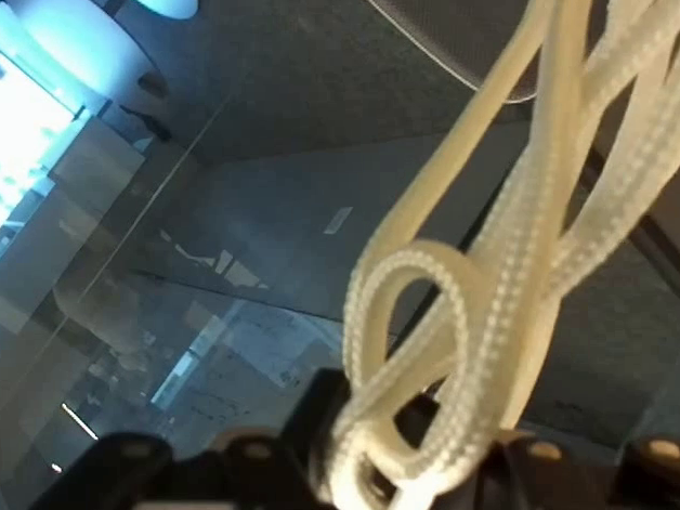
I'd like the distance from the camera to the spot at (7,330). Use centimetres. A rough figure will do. 336
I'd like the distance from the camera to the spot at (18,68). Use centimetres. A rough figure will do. 357
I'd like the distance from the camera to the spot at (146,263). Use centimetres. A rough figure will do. 349
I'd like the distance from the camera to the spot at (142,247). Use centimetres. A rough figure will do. 351
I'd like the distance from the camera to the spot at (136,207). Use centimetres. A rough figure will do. 355
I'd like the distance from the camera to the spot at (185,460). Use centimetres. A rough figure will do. 12
